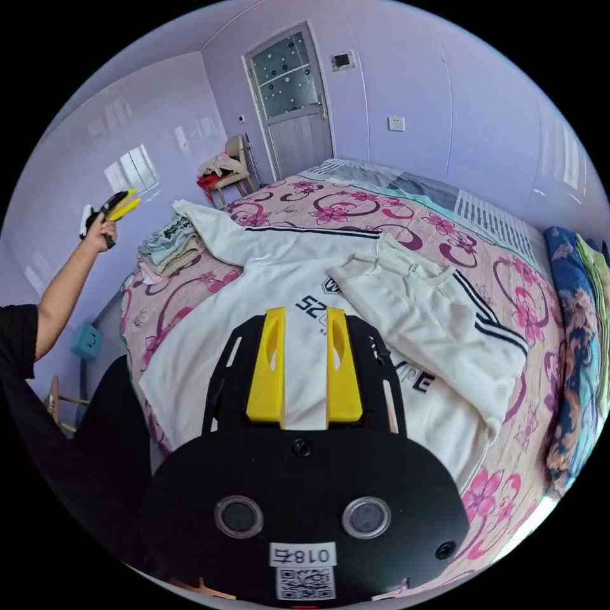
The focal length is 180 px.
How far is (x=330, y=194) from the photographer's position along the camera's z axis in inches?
24.46

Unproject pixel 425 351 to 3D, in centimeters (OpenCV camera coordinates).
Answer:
(17.7, 5.9, 22.9)

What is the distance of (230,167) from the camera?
143.0 cm

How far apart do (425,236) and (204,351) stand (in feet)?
1.941

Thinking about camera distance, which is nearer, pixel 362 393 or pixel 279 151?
pixel 362 393

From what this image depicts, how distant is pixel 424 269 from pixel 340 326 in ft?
1.137

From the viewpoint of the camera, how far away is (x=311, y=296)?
0.331 metres

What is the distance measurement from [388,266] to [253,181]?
208.6 centimetres

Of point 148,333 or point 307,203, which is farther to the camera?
point 307,203

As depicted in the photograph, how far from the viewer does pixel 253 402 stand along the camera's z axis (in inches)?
2.49

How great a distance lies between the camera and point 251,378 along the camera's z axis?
0.237 ft

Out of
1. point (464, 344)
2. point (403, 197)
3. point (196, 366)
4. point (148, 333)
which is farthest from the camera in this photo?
point (403, 197)

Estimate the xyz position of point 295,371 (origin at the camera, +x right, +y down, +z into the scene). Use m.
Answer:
(-0.018, 0.088, 0.257)

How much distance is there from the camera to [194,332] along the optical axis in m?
0.311

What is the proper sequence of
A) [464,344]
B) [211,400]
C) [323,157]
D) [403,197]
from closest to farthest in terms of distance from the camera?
[211,400]
[464,344]
[403,197]
[323,157]

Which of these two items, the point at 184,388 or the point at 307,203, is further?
the point at 307,203

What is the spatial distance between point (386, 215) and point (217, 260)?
527 millimetres

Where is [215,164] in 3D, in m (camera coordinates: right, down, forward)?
(-0.963, -1.548, 1.346)

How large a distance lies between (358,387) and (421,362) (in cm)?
21.7

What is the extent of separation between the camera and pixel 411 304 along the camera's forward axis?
280 mm

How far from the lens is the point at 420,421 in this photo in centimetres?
18.7

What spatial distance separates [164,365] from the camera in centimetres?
27.5

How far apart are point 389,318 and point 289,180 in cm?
89.5
